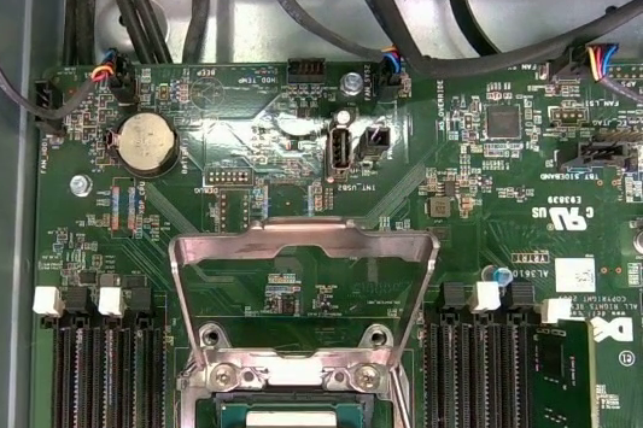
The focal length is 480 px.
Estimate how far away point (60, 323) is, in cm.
15.6
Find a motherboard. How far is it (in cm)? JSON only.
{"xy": [268, 206], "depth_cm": 16.5}
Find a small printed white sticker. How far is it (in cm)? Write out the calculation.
Location: (573, 274)
Edge pixels: (555, 274), (595, 274)
Span in the image = 595 - 555 = 40 px
Actual span ~ 1.3 cm
Distance from the camera = focal length * actual span / span in the image = 480 * 1.3 / 40 = 15.6 cm
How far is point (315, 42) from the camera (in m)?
0.18
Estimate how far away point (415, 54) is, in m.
0.14
